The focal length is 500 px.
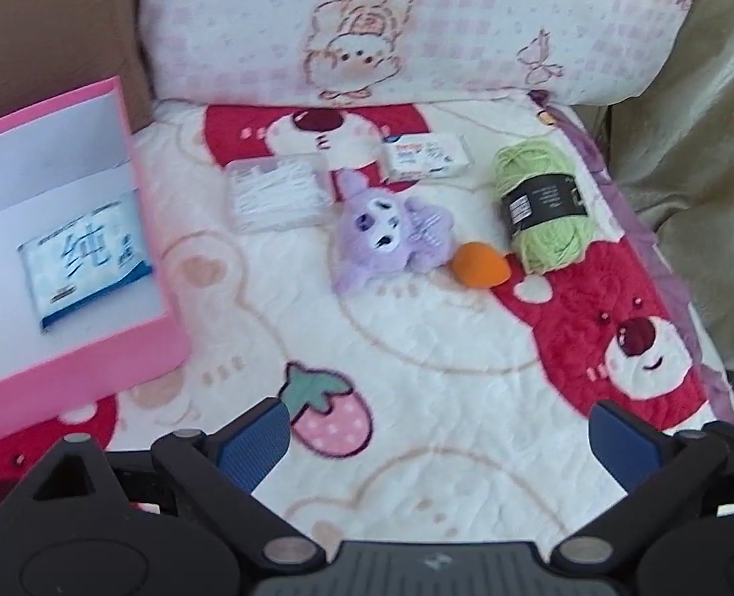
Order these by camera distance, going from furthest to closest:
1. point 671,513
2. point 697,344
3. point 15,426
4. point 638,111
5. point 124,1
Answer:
point 638,111 → point 697,344 → point 124,1 → point 15,426 → point 671,513

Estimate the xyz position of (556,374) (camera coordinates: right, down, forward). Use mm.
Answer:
(164, 68, 414)

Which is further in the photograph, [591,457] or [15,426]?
[591,457]

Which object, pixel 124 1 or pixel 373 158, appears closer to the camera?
pixel 124 1

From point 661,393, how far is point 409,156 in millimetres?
335

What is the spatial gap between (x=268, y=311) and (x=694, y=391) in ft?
1.35

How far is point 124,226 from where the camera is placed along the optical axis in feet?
1.25

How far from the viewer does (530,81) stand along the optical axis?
1.728ft

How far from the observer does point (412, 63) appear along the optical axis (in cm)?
47.1

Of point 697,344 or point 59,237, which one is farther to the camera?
point 697,344

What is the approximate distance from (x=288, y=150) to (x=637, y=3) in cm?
43.1

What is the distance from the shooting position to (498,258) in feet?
1.40

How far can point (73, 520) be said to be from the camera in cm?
6.3

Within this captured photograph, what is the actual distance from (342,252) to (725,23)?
662mm

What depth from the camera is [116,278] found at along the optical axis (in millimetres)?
369

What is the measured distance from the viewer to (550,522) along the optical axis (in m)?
0.36

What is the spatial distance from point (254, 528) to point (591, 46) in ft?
1.99

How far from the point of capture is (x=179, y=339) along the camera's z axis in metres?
0.32

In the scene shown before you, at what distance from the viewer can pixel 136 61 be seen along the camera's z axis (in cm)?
39.2

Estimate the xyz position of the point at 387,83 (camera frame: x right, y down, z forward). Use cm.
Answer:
(1.6, -21.9, 48.4)

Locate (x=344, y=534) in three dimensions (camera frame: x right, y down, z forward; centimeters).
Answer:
(-2.0, 17.1, 33.8)

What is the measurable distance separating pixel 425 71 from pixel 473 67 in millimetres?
56

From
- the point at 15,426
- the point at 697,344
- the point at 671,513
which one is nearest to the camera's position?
the point at 671,513
